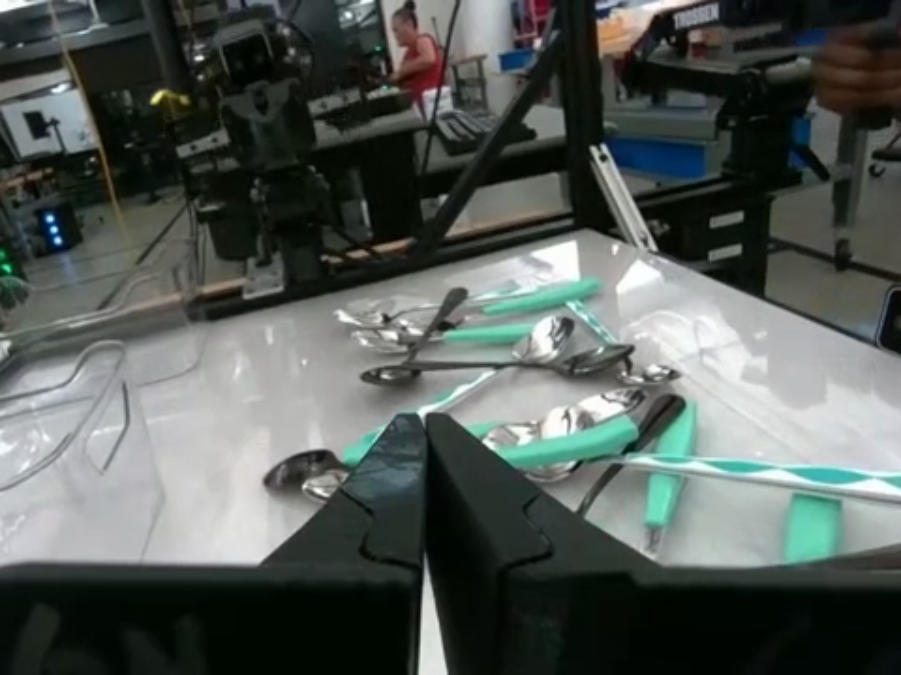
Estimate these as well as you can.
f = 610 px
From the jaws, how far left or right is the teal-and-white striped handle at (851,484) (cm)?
Approximately 20.2 centimetres right.
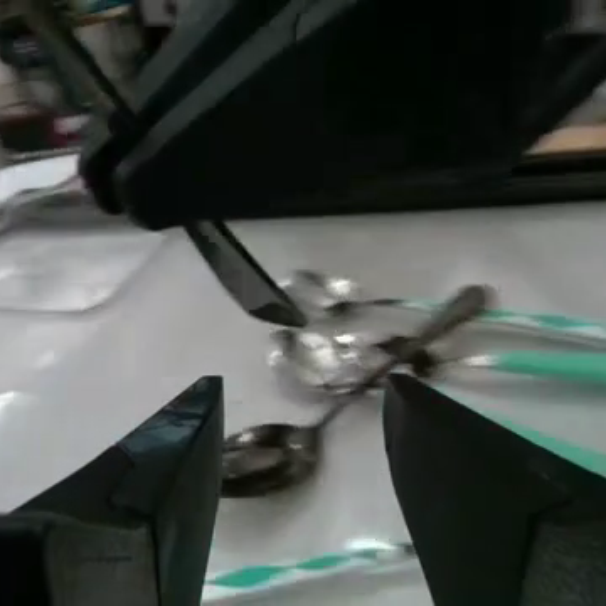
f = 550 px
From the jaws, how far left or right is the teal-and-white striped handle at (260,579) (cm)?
Approximately 0.5 centimetres left.
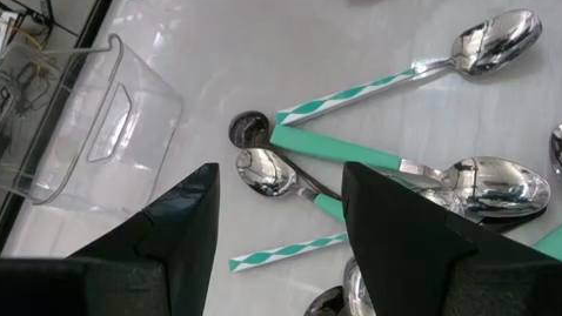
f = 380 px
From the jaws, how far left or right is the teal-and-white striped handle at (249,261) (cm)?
Approximately 0.4 centimetres left.
